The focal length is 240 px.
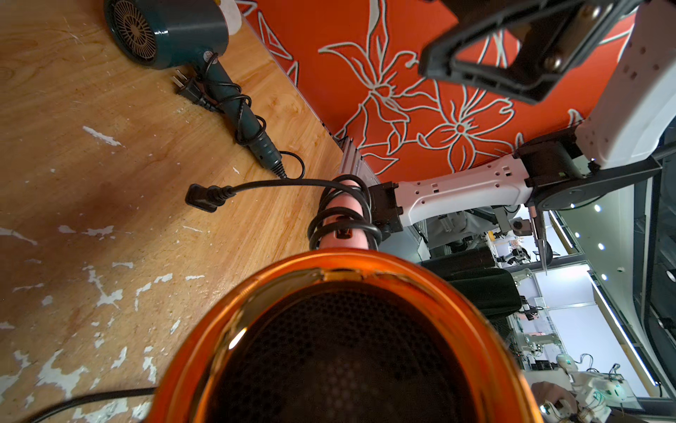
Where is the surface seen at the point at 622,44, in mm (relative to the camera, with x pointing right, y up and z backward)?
(558, 299, -469)

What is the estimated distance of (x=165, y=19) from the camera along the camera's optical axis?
0.253 metres

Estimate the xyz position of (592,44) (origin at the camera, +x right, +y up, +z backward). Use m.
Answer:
(0.139, 0.083, -0.131)

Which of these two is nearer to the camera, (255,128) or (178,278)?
(178,278)

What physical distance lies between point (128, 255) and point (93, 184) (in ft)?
0.224

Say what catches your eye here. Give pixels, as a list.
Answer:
- plug (205, 198)

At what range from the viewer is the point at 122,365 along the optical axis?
195mm

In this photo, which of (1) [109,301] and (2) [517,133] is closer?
(1) [109,301]

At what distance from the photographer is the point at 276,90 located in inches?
19.50

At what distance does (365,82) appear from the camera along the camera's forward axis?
60.0 centimetres

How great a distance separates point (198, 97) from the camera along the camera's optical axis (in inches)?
12.64

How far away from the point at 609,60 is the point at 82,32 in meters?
0.867

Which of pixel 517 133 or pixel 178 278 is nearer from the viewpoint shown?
pixel 178 278

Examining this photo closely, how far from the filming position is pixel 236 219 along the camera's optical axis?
1.056ft

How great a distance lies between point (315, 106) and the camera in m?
0.664

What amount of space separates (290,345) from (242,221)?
285mm

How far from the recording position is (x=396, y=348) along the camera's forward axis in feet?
0.232

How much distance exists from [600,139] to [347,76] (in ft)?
1.604
